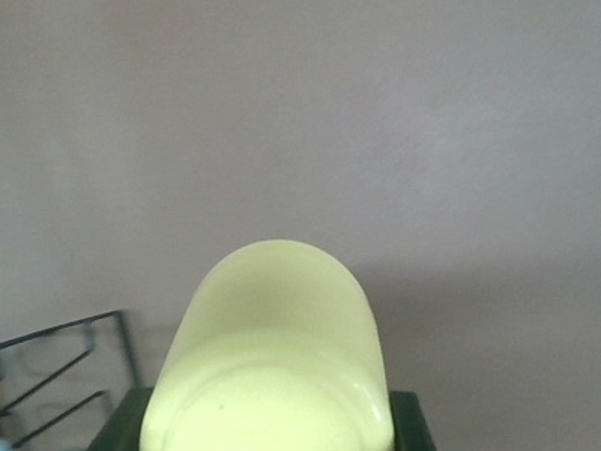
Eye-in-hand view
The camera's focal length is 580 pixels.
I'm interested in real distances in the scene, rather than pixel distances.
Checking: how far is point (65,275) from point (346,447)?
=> 35.8 centimeters
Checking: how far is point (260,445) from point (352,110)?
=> 29.0 centimeters
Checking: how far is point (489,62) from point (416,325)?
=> 17.7 centimeters
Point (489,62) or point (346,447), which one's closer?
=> Should be point (346,447).
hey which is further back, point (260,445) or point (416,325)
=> Point (416,325) is the farther one.
